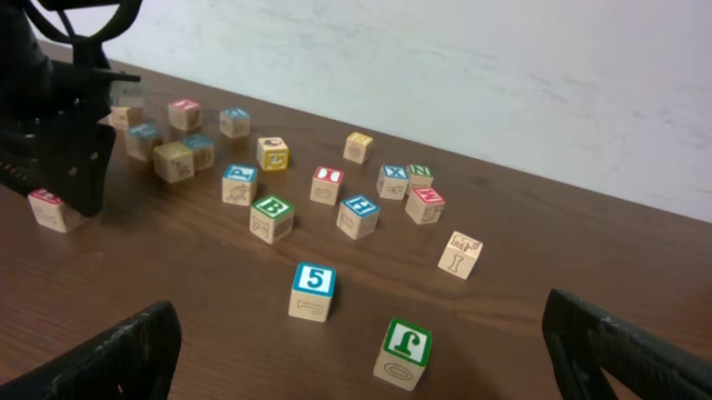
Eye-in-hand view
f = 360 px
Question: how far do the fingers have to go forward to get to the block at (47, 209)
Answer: 187 mm

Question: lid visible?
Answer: No

